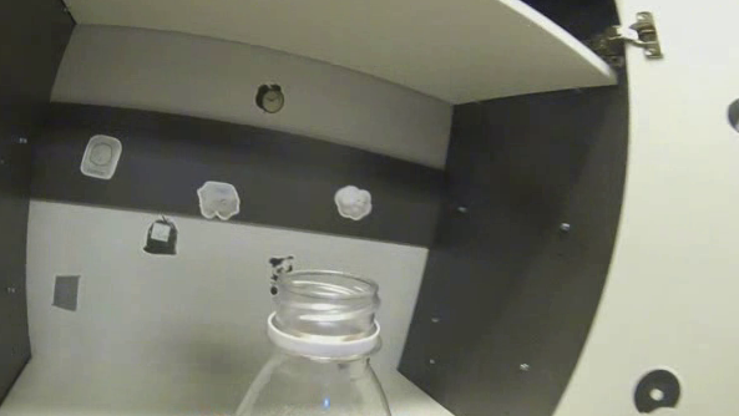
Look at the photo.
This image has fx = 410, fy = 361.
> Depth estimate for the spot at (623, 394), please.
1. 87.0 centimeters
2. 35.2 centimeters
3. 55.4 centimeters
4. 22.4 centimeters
4
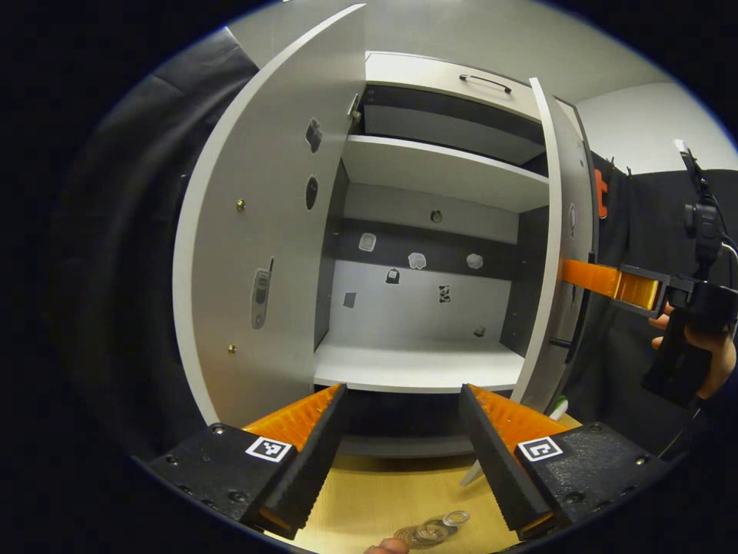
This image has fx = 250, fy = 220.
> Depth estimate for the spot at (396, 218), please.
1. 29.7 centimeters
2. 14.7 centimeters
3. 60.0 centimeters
3
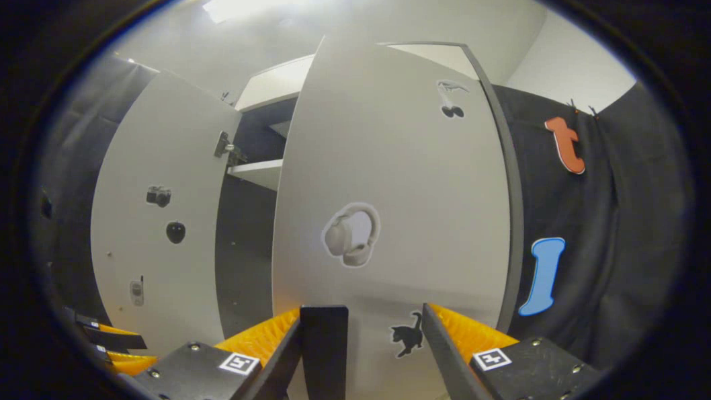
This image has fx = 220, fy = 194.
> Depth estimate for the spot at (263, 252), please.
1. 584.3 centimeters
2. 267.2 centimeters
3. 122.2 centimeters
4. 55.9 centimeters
4
